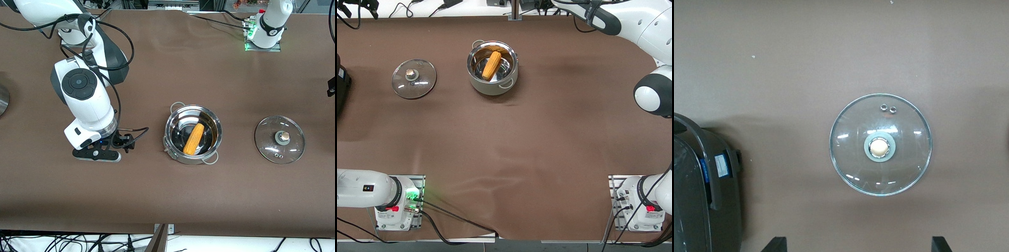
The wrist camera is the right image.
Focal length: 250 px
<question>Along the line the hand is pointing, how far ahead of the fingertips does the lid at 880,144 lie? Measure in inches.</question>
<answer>14.1in</answer>
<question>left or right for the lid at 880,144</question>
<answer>Right</answer>
